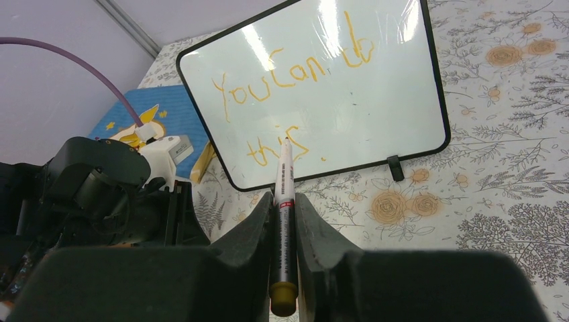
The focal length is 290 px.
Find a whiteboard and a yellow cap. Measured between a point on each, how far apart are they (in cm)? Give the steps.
Whiteboard: pixel (315, 75), depth ≈ 33.4 cm
Yellow cap: pixel (283, 291), depth ≈ 9.4 cm
Difference in the image plane ≈ 14.7 cm
Depth difference = 33.4 - 9.4 = 24.0 cm
Distance = √(difference in the image plane² + depth difference²) = √(14.7² + 24.0²) = 28.1 cm
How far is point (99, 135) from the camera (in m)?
0.74
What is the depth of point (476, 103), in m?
0.37
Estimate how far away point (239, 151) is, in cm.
40.8
